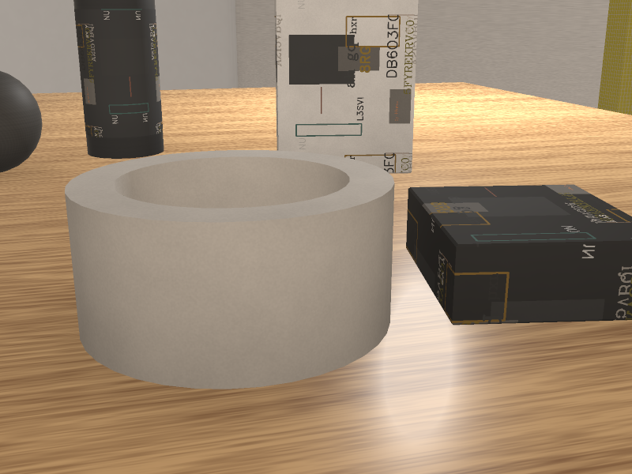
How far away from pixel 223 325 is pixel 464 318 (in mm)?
87

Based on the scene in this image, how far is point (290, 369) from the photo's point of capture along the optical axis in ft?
0.674

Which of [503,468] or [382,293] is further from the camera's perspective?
[382,293]

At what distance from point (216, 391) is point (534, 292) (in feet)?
0.362

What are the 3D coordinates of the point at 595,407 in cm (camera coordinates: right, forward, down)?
(7.4, 19.4, 4.5)

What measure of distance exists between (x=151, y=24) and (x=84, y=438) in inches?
15.58

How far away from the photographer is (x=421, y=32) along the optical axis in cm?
318.3

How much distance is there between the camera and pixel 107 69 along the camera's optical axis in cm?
50.7

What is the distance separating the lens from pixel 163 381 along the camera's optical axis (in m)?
0.205

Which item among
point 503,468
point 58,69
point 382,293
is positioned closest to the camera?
point 503,468

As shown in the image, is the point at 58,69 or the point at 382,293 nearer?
the point at 382,293

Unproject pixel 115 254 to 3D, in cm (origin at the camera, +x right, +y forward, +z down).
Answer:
(-5.5, 20.0, 0.5)

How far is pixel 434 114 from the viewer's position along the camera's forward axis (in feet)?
2.457

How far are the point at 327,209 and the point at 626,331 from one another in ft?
0.369

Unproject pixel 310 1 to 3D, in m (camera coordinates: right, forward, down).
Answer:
(-0.004, 0.440, -0.141)

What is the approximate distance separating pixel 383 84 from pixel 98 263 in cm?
29.1

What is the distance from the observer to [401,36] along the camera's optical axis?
1.477ft

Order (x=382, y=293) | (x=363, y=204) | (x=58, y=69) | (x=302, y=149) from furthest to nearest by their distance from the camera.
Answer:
1. (x=58, y=69)
2. (x=302, y=149)
3. (x=382, y=293)
4. (x=363, y=204)

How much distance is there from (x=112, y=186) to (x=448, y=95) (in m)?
0.756

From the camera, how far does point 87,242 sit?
0.681 ft

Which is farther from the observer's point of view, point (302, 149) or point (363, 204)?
point (302, 149)

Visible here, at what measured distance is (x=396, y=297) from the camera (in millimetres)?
269

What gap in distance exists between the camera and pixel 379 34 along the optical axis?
44.9 cm
